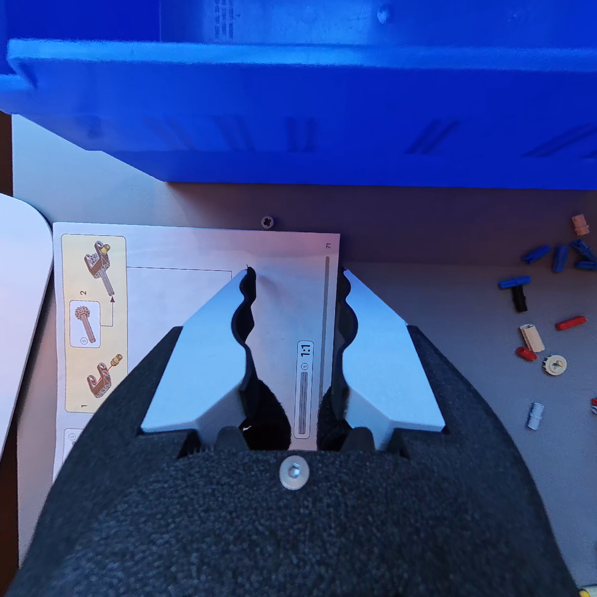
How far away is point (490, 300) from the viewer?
0.516ft

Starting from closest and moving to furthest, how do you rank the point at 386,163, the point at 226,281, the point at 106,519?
the point at 106,519 < the point at 386,163 < the point at 226,281

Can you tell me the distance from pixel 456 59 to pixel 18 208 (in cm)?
22.9

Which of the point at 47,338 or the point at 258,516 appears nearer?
the point at 258,516

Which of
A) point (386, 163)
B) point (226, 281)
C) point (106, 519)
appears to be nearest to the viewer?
point (106, 519)

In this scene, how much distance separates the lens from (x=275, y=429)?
0.531 ft

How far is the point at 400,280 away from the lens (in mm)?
157

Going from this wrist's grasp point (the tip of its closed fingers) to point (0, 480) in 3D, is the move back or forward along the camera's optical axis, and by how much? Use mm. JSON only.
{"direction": "forward", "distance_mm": 19}

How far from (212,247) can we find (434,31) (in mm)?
179

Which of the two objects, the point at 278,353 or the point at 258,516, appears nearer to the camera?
the point at 258,516

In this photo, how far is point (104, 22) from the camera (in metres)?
0.111

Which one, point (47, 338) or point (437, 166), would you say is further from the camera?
point (47, 338)

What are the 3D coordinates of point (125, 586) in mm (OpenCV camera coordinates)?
(-26, 43, 37)

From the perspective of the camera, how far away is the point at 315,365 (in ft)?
0.525

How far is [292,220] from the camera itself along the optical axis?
156mm

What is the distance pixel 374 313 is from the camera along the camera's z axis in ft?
0.328

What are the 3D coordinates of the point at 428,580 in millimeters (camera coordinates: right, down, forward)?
(20, 42, 38)

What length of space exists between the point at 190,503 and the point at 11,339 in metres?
0.199

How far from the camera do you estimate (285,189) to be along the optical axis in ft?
0.506

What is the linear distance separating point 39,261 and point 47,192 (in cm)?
4.3

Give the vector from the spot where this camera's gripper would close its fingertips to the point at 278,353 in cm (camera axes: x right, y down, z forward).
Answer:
(-1.3, 4.9, 0.7)

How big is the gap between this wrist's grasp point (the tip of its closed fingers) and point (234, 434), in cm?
10.6

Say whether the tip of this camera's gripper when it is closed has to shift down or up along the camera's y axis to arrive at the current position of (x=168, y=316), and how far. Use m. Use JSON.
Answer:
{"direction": "down", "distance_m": 0.026}

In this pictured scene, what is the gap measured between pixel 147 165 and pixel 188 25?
3.74 inches

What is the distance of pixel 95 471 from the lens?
2.09 inches

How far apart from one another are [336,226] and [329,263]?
2.3 centimetres

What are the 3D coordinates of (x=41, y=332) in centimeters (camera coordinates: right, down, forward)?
(-16.7, 2.2, 16.3)
